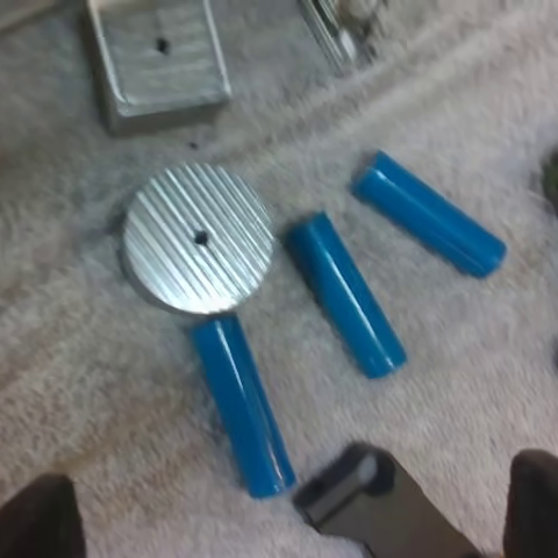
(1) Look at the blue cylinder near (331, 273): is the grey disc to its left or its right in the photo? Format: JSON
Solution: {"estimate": "left"}
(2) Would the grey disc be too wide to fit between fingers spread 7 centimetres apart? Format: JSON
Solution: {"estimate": false}
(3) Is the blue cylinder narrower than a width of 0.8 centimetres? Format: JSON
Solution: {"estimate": false}
